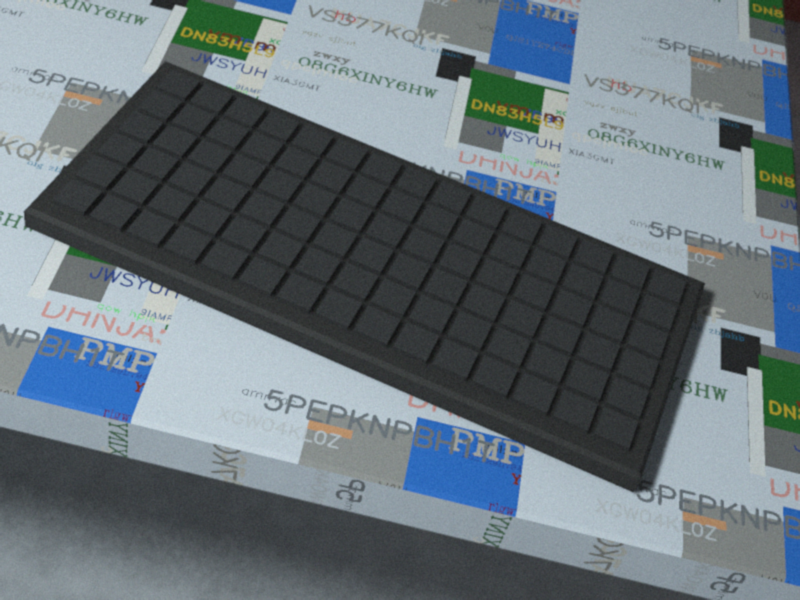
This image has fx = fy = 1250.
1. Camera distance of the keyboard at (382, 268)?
Approximately 57.9 cm.
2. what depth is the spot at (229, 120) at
Approximately 63.1 cm.
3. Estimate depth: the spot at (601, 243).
Approximately 62.0 cm.
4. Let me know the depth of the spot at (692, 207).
Approximately 67.1 cm.
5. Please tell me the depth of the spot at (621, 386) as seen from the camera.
Approximately 55.7 cm.
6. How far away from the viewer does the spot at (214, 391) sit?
Approximately 53.8 cm.
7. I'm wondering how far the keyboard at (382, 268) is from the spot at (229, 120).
Approximately 12.1 cm.
